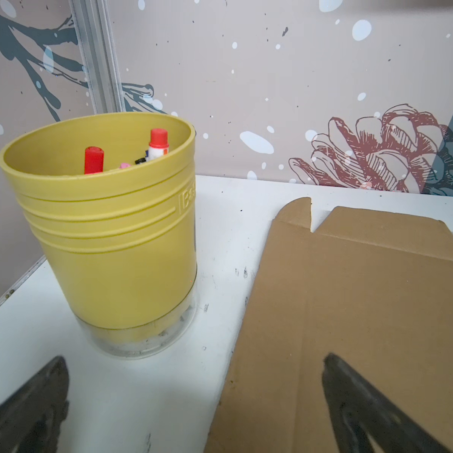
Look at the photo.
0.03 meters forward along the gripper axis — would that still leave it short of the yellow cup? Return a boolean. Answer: true
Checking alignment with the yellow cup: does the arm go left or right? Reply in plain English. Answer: With the gripper as reference, the yellow cup sits to the left.
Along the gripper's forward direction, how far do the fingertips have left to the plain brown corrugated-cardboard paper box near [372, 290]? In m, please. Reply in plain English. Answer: Along the tool axis, the plain brown corrugated-cardboard paper box sits beyond the tool tip by 0.135 meters.
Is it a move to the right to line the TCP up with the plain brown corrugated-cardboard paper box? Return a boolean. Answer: true
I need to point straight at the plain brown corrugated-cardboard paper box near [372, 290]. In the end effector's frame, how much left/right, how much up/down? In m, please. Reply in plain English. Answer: The sideways and vertical offset from the gripper's axis to the plain brown corrugated-cardboard paper box near [372, 290] is 0.181 meters to the right and 0.084 meters down.
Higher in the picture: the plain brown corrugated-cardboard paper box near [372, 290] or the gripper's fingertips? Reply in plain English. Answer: The plain brown corrugated-cardboard paper box near [372, 290] is higher in the picture.
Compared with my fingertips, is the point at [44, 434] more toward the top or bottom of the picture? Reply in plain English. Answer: The point at [44, 434] is nearer the bottom of the picture than the fingertips.
